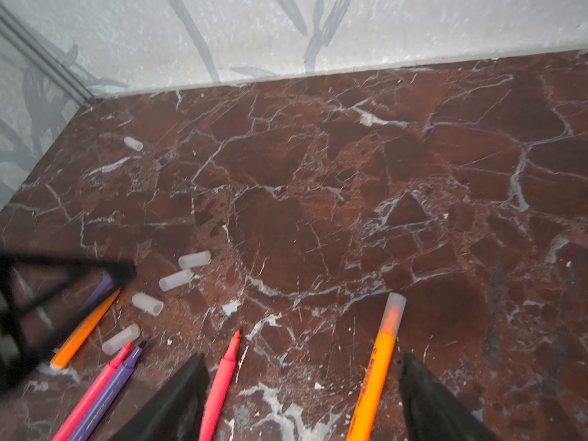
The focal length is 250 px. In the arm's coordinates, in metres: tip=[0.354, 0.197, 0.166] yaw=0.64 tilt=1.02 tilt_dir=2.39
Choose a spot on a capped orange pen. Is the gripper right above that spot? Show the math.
Capped orange pen: pixel (377, 363)
Where the gripper would land: (342, 370)
Gap right in the picture ≈ 0.032 m
Gap up in the picture ≈ 0.005 m
Picture right, in the arm's axes = (cos(yaw), sin(yaw)) = (cos(0.64), sin(0.64)) = (0.802, 0.597)
Picture up, in the arm's axes = (-sin(yaw), cos(yaw)) = (-0.597, 0.802)
Move = gap right · picture right + gap up · picture up = 0.032 · (0.802, 0.597) + 0.005 · (-0.597, 0.802) = (0.023, 0.023) m
Goal = tip + move = (0.354, 0.197) + (0.023, 0.023) = (0.377, 0.220) m
Length of the move = √(0.023² + 0.023²) = 0.033 m
Lined up (within 0.02 m)? 0.033 ≥ 0.02, so no
